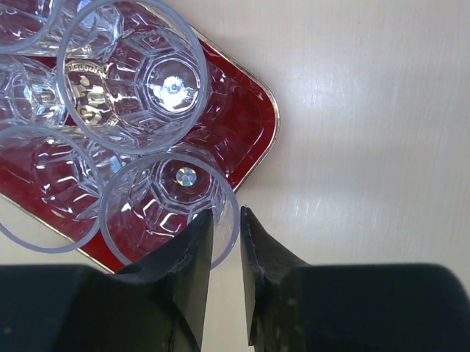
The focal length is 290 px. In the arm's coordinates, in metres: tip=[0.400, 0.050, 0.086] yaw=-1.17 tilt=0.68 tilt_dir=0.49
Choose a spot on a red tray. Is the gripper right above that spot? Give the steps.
Red tray: at (237, 127)
Where the gripper would land: (232, 197)
Error right in the picture ~ 0.003 m
Error up in the picture ~ 0.043 m
Picture right, in the arm's axes = (cos(yaw), sin(yaw)) = (cos(-1.17), sin(-1.17)) = (0.390, -0.921)
Picture up, in the arm's axes = (-sin(yaw), cos(yaw)) = (0.921, 0.390)
Move = error right * picture right + error up * picture up = 0.003 * (0.390, -0.921) + 0.043 * (0.921, 0.390) = (0.041, 0.014) m
Target = tip + move = (0.400, 0.050) + (0.041, 0.014) = (0.441, 0.064) m
Distance to move = sqrt(0.041**2 + 0.014**2) = 0.043 m
Lined up (within 0.02 m)? 0.043 >= 0.02, so no
